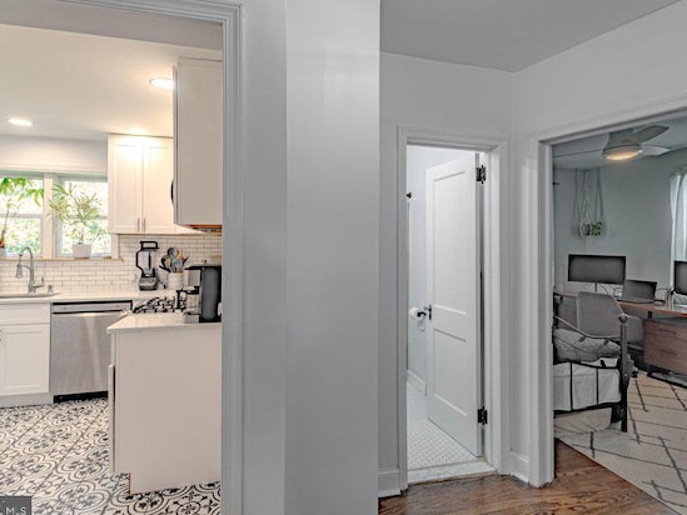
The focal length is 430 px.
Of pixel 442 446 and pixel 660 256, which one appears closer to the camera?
pixel 660 256

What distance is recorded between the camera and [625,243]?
8.03 feet

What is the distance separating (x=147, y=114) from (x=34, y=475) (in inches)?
110

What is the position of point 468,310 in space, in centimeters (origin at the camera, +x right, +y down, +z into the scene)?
(86, 37, 293)

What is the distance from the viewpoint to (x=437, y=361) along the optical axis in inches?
133

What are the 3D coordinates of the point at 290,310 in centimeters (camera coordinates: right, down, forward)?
(-21, 21, 167)

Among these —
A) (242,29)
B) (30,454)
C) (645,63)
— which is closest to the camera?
(242,29)

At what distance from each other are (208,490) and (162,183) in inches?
119

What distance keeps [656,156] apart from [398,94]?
1.43 meters

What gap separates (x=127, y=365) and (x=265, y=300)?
1.34 meters

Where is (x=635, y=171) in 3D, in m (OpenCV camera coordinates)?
(1.64, -0.48, 2.39)

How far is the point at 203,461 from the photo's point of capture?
2.50m

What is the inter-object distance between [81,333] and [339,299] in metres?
3.27

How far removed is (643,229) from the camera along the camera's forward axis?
2342mm

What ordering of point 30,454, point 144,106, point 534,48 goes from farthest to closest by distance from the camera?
1. point 144,106
2. point 30,454
3. point 534,48

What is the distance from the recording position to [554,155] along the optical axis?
264cm

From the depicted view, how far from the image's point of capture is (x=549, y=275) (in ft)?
8.45

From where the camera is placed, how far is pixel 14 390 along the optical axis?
12.5 feet

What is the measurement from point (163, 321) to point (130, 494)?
98cm

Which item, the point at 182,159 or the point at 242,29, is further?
the point at 182,159

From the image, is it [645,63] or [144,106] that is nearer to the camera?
[645,63]

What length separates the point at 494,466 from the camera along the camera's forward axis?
2711 mm

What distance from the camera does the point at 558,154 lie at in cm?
263
